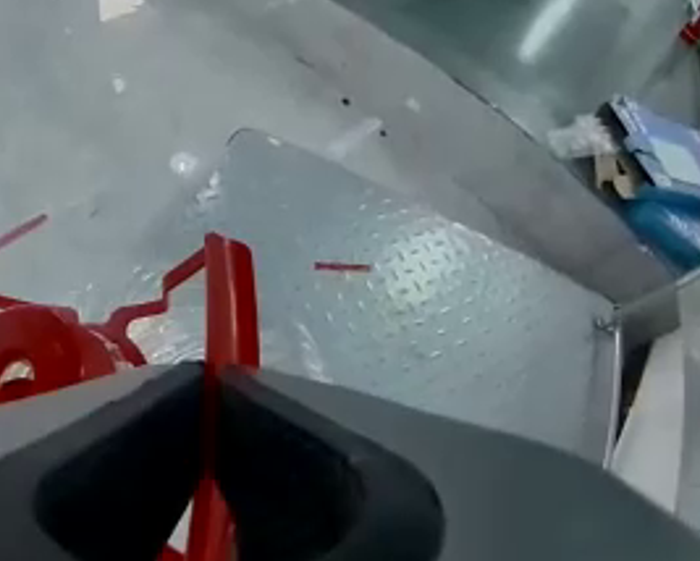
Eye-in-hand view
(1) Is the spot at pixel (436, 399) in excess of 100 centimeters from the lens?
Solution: nope
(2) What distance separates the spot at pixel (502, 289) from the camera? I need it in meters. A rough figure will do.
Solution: 0.94 meters
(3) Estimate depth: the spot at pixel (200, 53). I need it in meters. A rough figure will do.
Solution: 1.19 meters
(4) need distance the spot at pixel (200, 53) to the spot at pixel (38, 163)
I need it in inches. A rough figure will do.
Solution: 28 inches
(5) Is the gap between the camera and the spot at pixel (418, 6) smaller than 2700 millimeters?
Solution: yep
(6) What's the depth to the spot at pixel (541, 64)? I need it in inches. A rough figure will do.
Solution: 50 inches
